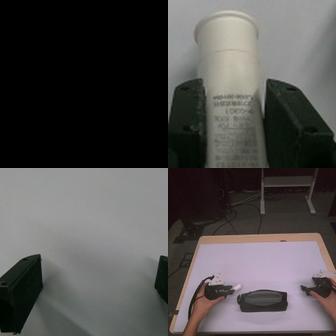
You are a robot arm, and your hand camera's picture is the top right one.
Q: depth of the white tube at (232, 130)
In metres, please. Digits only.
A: 0.096
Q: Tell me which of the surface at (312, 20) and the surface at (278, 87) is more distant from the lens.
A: surface at (312, 20)
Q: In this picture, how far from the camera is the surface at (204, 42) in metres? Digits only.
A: 0.122
